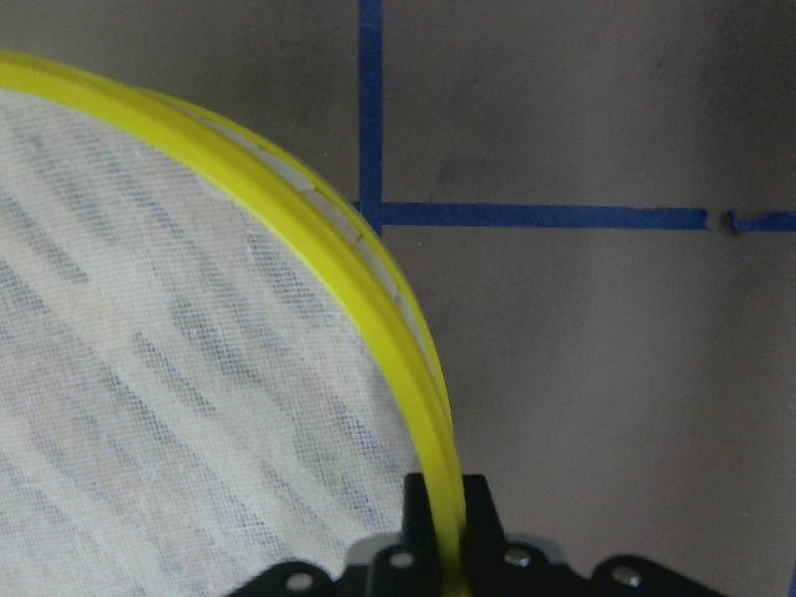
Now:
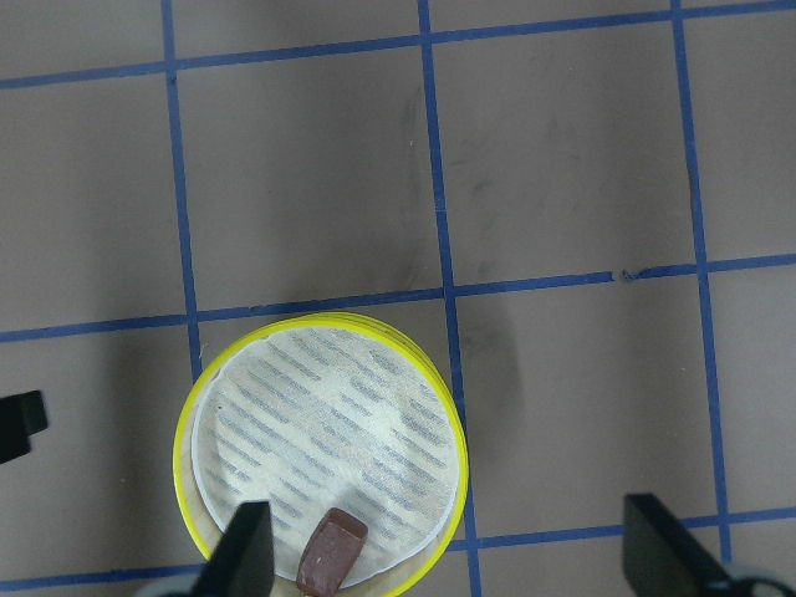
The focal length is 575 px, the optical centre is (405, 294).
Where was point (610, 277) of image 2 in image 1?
[700, 222]
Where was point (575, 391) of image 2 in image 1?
[589, 430]
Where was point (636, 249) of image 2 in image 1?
[764, 169]
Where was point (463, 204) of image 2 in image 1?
[423, 17]
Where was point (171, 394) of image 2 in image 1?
out of view
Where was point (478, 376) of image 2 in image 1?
hidden
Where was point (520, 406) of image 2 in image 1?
[483, 447]
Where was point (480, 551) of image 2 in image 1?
out of view
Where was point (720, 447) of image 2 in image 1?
out of view
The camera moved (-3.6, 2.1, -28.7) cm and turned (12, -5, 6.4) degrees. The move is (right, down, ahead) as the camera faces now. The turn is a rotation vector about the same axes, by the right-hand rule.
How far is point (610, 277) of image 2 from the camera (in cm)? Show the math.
Match in image 1: (700, 222)
Lens distortion: small
With the camera's turn undone = (700, 222) rotated by (-12, 5, -6.4) degrees = (759, 306)
Shift in x = 759 − 610 = 149 px
Pixels from centre = 759 − 405 = 354 px
Depth = (focal length × move right − pixels from centre × move ahead) / shift = (575 × (-3.6) − 354 × (-28.7)) / 149 = (-2070 − (-10159.8)) / 149 = 8089.8 / 149 = 54.3 cm
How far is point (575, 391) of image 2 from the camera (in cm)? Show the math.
Match in image 1: (589, 430)
Lens distortion: small
With the camera's turn undone = (589, 430) rotated by (-12, 5, -6.4) degrees = (685, 546)
Shift in y = 546 − 391 = 155 px
Pixels from centre = 546 − 294 = 252 px
Depth = (focal length × move down − pixels from centre × move ahead) / shift = (575 × 2.1 − 252 × (-28.7)) / 155 = (1207.5 − (-7232.4)) / 155 = 8439.9 / 155 = 54.5 cm
